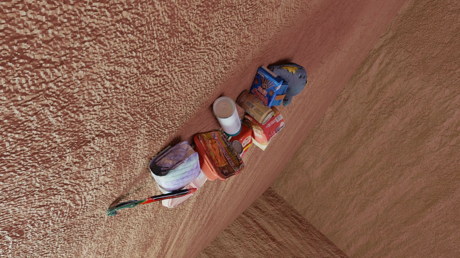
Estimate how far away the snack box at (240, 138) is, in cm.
126.6
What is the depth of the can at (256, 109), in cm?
106.7
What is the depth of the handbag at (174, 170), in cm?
95.9
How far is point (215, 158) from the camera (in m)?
1.015
